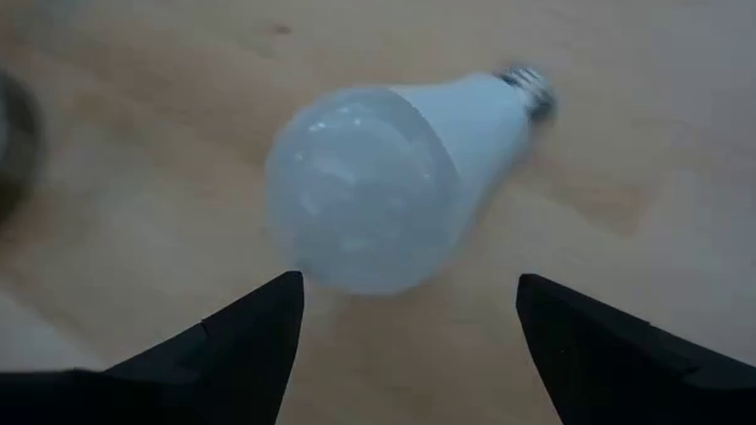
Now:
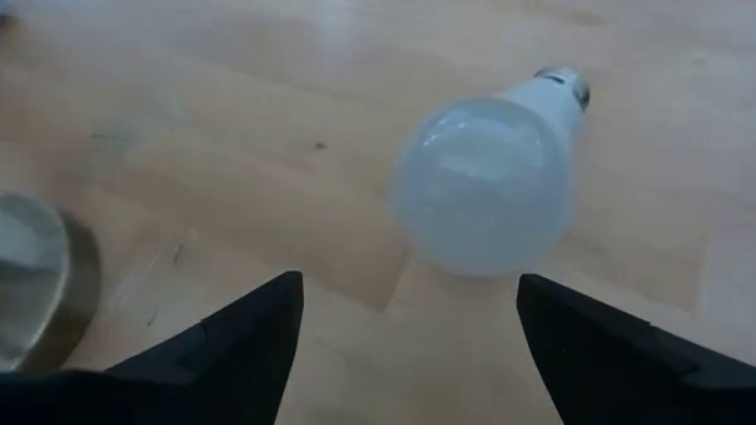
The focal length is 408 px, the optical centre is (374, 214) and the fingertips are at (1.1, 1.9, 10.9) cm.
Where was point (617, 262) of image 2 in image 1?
[561, 184]
